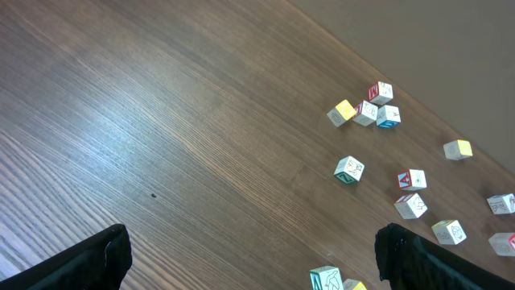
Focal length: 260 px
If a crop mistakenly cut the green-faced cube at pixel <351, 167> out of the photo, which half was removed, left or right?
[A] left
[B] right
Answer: B
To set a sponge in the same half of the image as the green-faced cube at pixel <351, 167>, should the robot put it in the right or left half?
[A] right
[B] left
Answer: A
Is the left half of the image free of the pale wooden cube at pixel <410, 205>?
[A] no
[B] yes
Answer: B
